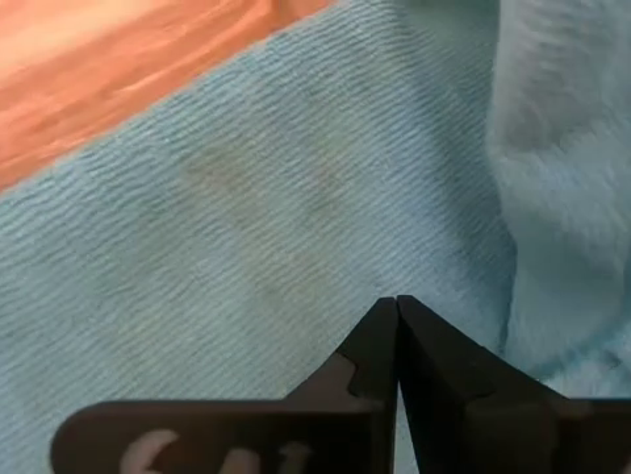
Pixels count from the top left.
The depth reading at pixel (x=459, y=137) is 0.125 metres.
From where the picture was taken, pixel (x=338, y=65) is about 0.121 metres away.
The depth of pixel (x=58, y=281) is 0.104 metres.
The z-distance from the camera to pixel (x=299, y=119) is 0.119 metres.
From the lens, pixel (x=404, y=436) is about 0.109 metres away.
